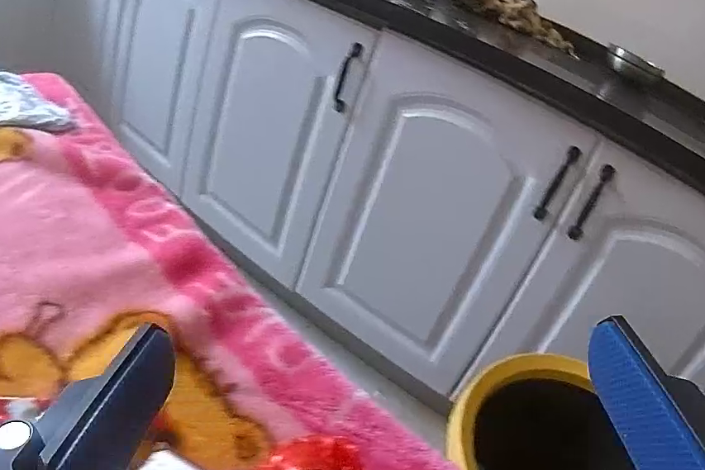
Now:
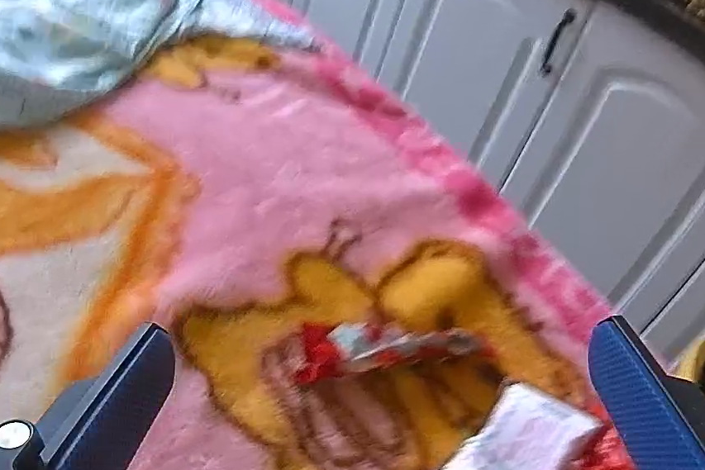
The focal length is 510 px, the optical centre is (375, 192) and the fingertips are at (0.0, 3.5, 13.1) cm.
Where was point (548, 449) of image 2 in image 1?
out of view
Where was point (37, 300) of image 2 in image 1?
out of view
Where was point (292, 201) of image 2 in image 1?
[9, 285]
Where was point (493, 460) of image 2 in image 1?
out of view
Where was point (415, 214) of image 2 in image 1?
[119, 286]
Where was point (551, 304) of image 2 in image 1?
[248, 365]
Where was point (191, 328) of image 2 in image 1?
out of view
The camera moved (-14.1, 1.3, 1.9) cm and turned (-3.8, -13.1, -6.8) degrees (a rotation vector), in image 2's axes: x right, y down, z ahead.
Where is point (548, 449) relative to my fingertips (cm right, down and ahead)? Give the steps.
In image 1: out of view, so can't triangulate
Estimated depth ≈ 19.6 cm
Right of the camera ≈ 7.7 cm
Down from the camera ≈ 11.4 cm
From the fingertips = (right, down, depth) - fingertips = (7.7, 11.4, 19.6) - (0.0, 3.5, 13.1) = (7.7, 7.9, 6.5) cm
Between the fingers? no
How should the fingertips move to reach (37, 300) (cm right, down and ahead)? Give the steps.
In image 1: out of view, so can't triangulate
Estimated depth ≈ 20.8 cm
Right of the camera ≈ -16.8 cm
Down from the camera ≈ 5.4 cm
From the fingertips = (right, down, depth) - fingertips = (-16.8, 5.4, 20.8) - (0.0, 3.5, 13.1) = (-16.8, 1.9, 7.7) cm
Between the fingers? no
